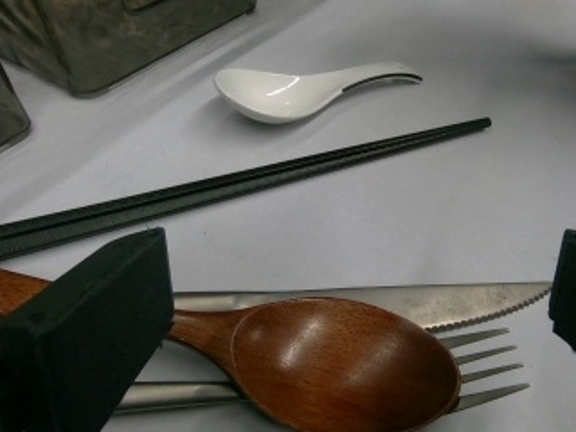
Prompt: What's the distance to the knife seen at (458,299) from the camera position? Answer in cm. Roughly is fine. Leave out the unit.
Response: 14

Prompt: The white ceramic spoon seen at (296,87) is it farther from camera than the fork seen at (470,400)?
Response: Yes.

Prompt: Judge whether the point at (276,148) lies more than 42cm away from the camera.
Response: No.

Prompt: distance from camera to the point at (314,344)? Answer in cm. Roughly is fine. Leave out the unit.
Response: 12

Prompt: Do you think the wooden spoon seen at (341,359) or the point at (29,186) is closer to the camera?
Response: wooden spoon seen at (341,359)

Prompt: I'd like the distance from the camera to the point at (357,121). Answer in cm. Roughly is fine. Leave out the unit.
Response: 21

